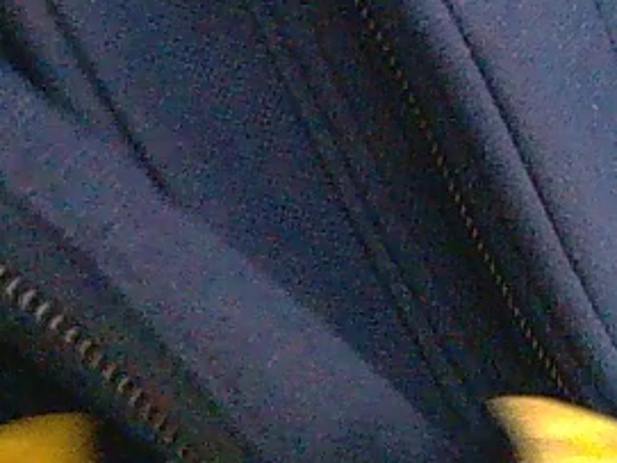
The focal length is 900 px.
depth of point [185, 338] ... 88 millimeters
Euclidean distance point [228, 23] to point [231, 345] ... 34 millimeters
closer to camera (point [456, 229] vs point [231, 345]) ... point [231, 345]
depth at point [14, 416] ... 91 millimeters
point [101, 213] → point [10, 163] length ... 10 millimeters
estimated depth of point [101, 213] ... 87 millimeters
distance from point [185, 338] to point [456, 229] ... 42 millimeters
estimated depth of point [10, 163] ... 84 millimeters
